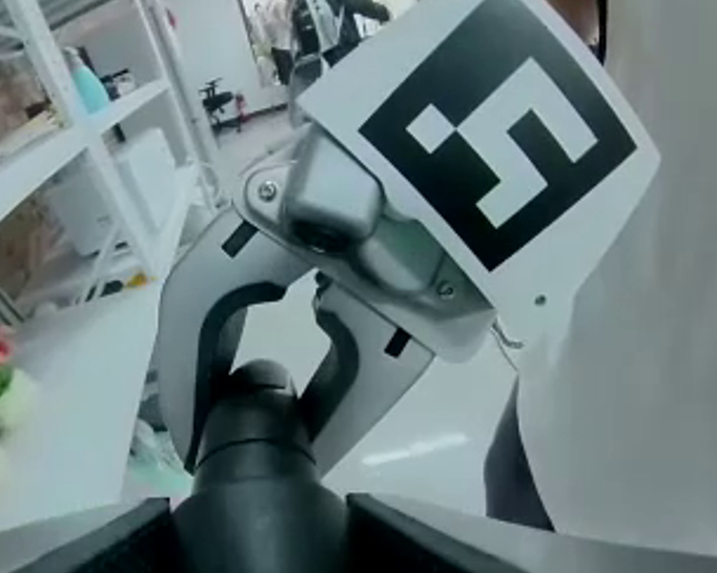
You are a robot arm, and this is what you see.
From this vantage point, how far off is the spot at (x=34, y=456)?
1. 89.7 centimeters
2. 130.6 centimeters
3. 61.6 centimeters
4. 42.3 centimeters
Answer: 4.
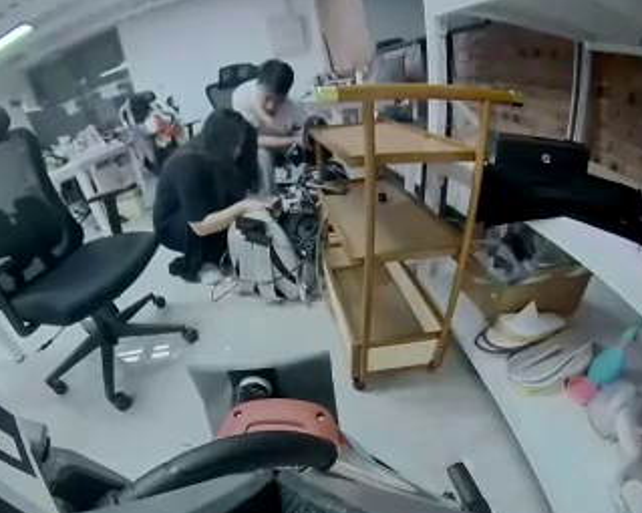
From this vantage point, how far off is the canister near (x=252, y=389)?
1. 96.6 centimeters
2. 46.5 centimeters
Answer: 2.
